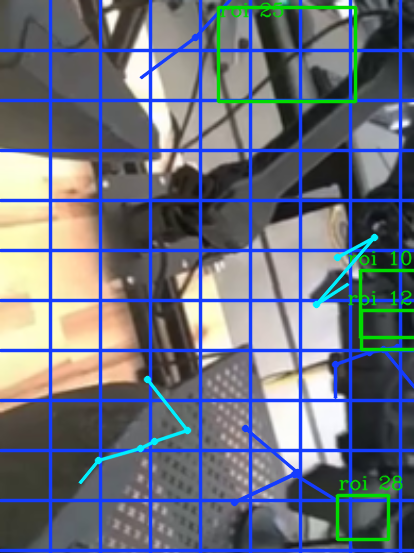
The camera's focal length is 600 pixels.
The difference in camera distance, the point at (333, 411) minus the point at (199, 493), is 106 inches.
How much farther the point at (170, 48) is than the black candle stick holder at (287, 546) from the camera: 78 inches.
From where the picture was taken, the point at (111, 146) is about 3 inches away.
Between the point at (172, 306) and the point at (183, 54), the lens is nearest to the point at (172, 306).
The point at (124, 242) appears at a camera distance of 26 inches.
